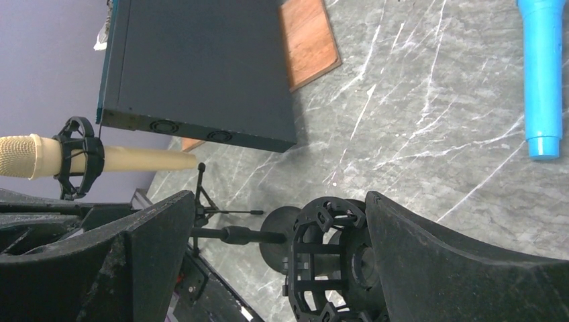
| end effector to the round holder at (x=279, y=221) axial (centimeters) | 16.2 |
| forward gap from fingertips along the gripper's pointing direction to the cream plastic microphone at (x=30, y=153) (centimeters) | 11.4 |
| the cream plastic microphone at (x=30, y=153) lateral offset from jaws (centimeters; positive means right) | -26.4 |
